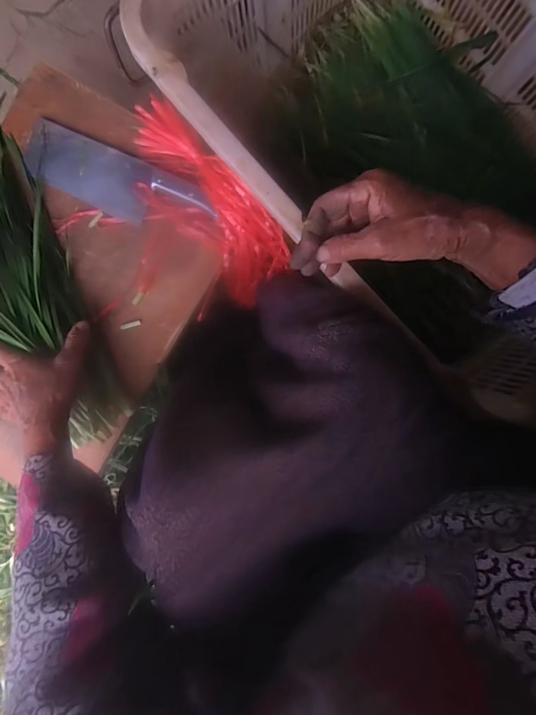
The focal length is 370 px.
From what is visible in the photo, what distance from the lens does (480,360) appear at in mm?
620

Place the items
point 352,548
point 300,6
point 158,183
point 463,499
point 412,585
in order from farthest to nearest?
1. point 300,6
2. point 158,183
3. point 352,548
4. point 463,499
5. point 412,585

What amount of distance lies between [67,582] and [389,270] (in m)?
0.592

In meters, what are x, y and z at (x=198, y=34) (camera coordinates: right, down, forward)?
(-0.096, -0.445, 0.505)

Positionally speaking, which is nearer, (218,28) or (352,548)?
(352,548)

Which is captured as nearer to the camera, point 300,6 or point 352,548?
point 352,548

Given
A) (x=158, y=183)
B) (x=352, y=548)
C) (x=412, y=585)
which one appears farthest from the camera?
(x=158, y=183)

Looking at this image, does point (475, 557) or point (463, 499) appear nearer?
point (475, 557)

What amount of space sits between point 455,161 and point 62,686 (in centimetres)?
84.4

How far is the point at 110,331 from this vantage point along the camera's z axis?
1.608ft

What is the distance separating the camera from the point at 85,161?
478 millimetres

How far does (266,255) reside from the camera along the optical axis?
1.641 feet

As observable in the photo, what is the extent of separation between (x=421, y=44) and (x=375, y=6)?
0.330 ft

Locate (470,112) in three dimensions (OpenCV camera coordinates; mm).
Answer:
(336, -406, 609)

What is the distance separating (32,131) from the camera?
1.592 ft

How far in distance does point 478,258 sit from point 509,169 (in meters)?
0.470

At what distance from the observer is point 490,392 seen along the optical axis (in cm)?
49.2

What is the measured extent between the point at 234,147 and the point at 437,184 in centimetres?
45.4

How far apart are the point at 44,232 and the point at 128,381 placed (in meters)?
0.220

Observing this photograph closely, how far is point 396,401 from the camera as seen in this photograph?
0.271 m

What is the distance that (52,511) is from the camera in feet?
1.082

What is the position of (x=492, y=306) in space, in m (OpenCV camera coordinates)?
(0.192, -0.044, 0.314)

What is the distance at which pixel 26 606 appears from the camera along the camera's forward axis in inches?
11.60
